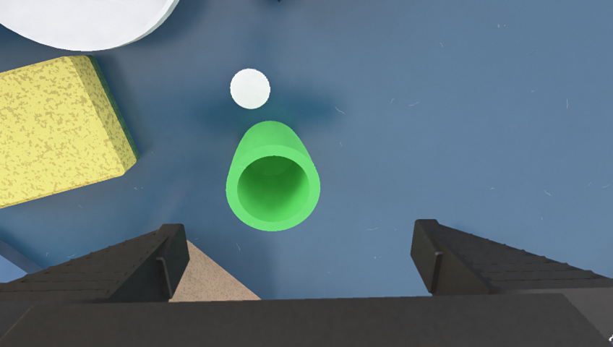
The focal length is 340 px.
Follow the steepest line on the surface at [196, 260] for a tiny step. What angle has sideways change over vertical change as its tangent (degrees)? 0
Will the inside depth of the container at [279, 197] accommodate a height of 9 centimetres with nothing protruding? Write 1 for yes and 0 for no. 0
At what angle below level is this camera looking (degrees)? 68
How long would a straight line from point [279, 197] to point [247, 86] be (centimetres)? 7
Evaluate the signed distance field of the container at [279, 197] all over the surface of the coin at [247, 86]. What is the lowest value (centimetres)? 1
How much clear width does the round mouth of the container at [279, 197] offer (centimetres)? 3
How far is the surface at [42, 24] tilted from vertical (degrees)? 21
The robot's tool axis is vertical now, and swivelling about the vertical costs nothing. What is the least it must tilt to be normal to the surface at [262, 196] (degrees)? 88
